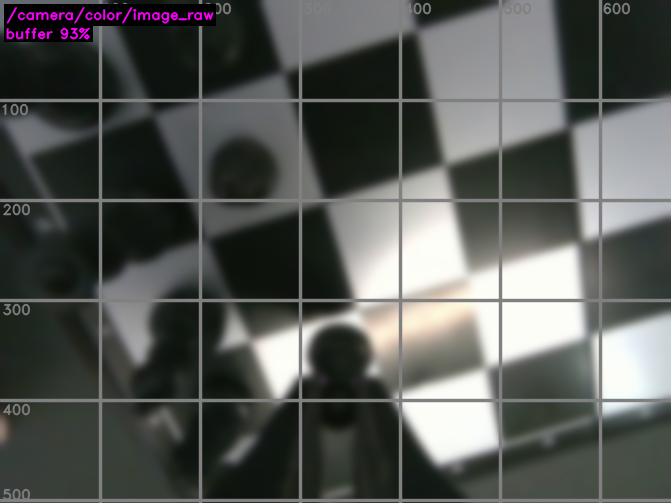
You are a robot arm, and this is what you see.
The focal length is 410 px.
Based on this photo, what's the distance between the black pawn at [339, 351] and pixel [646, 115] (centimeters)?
9.6
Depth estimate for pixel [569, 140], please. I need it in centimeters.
10.3
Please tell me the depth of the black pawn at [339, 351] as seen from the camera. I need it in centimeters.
9.6
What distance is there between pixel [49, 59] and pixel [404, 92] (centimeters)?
7.3
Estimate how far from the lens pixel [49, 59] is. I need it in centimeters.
7.8
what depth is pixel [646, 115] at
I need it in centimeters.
10.2
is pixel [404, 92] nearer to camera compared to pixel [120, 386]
yes
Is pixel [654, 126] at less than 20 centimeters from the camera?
yes
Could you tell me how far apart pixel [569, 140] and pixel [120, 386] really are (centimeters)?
13.9
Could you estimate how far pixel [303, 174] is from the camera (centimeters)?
10.1
